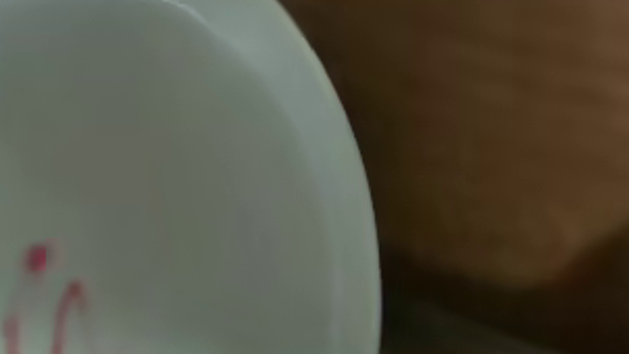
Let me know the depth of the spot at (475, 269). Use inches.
~6.4in
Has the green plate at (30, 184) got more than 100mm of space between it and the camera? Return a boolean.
true
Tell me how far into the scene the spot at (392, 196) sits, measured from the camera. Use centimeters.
~17.2cm
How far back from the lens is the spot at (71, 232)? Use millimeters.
~175mm
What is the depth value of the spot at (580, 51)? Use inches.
~6.8in
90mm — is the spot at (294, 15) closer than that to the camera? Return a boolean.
false
